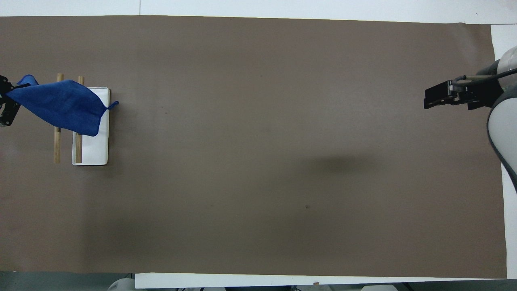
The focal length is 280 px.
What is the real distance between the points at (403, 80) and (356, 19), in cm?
24.7
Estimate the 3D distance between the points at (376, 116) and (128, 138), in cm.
77.1
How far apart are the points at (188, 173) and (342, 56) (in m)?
0.611
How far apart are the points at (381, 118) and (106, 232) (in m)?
0.903
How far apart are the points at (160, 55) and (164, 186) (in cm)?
41.7
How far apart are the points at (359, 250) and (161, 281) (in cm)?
59.8
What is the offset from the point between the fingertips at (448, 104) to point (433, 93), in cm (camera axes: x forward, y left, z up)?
-5.2, 6.3, 1.2
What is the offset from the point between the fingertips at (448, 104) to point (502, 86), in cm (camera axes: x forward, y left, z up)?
-15.8, 2.9, 0.2
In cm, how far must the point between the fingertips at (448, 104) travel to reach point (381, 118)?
29.1
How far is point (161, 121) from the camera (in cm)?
85.5
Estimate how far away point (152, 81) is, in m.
0.871
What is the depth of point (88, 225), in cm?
81.5
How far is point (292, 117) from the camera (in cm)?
85.9
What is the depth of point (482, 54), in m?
0.878
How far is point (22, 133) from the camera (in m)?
0.853
